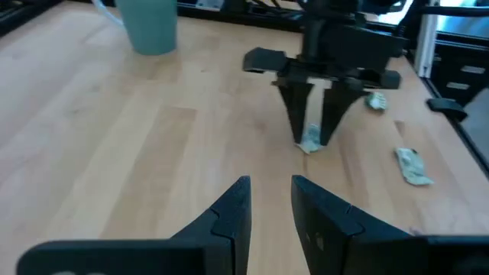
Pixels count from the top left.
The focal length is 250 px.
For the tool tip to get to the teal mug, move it 15.9 centimeters to the left, 9.7 centimeters up and 31.2 centimeters forward.
